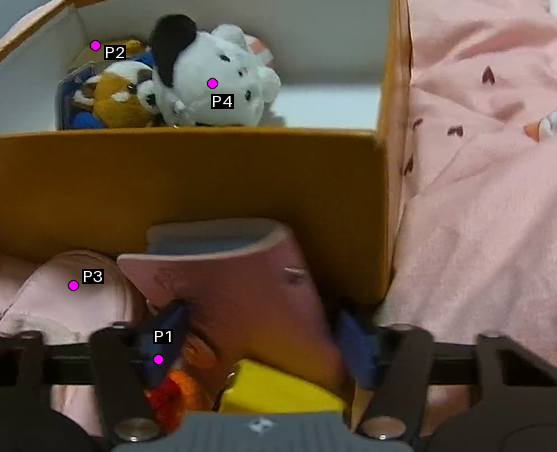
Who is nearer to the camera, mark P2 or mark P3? Mark P3, I think.
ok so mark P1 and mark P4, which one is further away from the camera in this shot Mark P4 is the farther one.
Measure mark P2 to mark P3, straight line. I'd say 10.2in.
